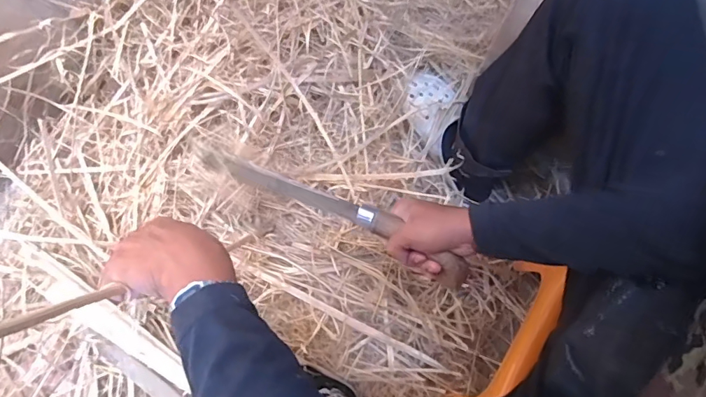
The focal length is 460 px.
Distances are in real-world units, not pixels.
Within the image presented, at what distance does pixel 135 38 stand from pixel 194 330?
25.87 inches

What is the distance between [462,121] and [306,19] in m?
0.350

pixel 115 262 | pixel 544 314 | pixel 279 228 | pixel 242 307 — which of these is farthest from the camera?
pixel 279 228

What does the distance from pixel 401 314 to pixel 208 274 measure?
1.509 feet

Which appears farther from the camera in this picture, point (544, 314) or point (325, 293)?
point (325, 293)

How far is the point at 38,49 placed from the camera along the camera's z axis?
0.706m

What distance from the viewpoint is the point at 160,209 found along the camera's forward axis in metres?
0.754

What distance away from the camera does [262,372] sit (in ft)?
0.976

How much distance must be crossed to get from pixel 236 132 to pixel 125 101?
22.3cm

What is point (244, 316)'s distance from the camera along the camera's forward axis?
323 millimetres

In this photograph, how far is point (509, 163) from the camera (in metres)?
0.675

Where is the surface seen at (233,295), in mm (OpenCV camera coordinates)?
(-88, 72, 331)

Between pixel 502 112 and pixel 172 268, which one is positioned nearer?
pixel 172 268

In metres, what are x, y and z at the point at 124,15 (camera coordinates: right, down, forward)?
(-0.388, -0.309, 0.781)

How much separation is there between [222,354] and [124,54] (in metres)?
0.675

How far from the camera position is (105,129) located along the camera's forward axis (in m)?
0.798

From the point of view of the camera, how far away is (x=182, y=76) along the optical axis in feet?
2.604

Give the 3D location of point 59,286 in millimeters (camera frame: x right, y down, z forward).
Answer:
(-447, 135, 686)

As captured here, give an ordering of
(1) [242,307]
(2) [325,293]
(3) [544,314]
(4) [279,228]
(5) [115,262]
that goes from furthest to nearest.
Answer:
1. (4) [279,228]
2. (2) [325,293]
3. (3) [544,314]
4. (5) [115,262]
5. (1) [242,307]

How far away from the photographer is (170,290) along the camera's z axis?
33.3 cm

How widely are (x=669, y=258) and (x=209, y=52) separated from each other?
724 mm

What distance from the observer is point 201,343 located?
0.305 meters

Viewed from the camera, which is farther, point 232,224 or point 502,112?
point 232,224
